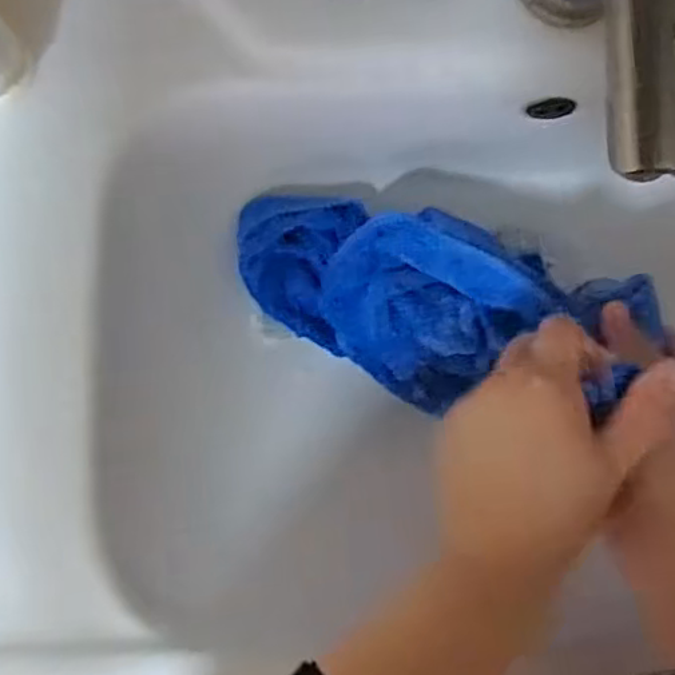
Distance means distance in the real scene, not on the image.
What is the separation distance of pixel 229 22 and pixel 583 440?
0.883 ft

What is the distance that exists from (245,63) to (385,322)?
0.168 meters

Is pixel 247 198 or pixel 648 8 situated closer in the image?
pixel 648 8

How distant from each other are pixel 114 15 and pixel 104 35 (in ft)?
0.038

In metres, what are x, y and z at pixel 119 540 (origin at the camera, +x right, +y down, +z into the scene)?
(-0.109, 0.100, 0.430)

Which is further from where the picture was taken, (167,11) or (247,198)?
(247,198)

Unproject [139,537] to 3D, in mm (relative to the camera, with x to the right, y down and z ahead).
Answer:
(-100, 100, 432)

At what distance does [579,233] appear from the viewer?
21.53 inches

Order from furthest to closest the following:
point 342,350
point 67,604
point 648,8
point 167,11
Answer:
1. point 342,350
2. point 67,604
3. point 167,11
4. point 648,8

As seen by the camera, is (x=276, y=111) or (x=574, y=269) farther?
(x=574, y=269)

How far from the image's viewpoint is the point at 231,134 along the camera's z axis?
434 millimetres

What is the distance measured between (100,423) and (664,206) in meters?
0.370

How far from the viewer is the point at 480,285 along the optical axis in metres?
0.447

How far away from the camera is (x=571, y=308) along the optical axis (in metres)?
0.414

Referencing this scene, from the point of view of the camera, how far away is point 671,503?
13.43 inches

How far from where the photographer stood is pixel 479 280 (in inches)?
17.61

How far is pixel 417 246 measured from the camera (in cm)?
45.8

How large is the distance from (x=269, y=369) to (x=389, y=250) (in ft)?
0.336

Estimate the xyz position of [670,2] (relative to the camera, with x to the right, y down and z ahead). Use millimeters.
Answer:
(128, -128, 285)

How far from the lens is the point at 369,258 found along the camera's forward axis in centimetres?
46.8

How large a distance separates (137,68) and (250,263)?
13.0 centimetres

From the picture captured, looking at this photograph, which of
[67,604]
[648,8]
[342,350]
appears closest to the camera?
[648,8]

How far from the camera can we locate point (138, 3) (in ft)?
1.266
